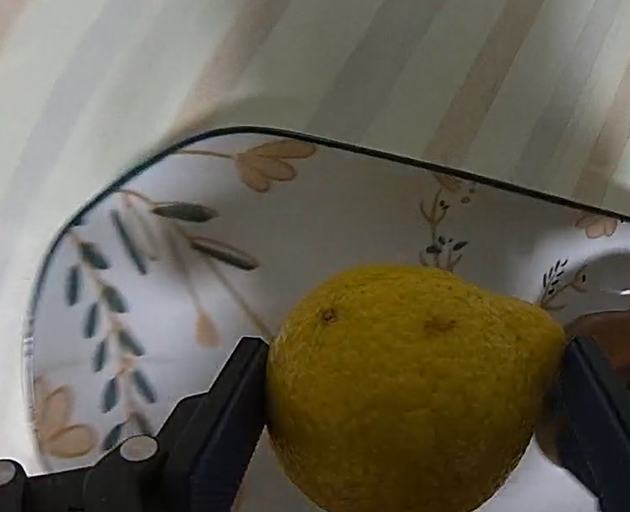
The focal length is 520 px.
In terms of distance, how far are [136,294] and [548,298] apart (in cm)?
14.6

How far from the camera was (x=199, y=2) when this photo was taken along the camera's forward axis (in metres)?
0.15

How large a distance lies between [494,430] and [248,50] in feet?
0.43

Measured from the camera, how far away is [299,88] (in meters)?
0.16

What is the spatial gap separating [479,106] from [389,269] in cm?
9.6

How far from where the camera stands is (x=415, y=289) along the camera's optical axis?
0.10 m

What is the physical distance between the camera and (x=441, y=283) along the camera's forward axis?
0.10 meters

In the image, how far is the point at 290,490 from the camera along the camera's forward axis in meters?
0.18

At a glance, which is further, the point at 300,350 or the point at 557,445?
the point at 557,445

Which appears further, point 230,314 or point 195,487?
point 230,314

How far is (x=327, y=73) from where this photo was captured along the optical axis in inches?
6.44

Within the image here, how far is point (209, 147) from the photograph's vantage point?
0.14 meters

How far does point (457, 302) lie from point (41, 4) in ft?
0.52

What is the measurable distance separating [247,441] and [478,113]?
13.7 centimetres

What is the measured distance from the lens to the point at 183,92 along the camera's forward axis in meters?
0.16

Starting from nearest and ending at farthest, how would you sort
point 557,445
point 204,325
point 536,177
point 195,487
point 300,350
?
point 195,487
point 300,350
point 557,445
point 204,325
point 536,177

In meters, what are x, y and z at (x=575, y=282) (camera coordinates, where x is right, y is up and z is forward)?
(0.099, -0.012, 0.182)

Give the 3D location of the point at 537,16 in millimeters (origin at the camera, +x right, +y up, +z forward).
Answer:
(84, 93, 172)

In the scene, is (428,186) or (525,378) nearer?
(525,378)

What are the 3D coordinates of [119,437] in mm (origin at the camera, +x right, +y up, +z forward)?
(-67, -60, 157)

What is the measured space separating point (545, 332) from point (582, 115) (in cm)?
12.2

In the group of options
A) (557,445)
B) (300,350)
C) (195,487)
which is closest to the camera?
(195,487)

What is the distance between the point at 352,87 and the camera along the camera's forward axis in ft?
0.54
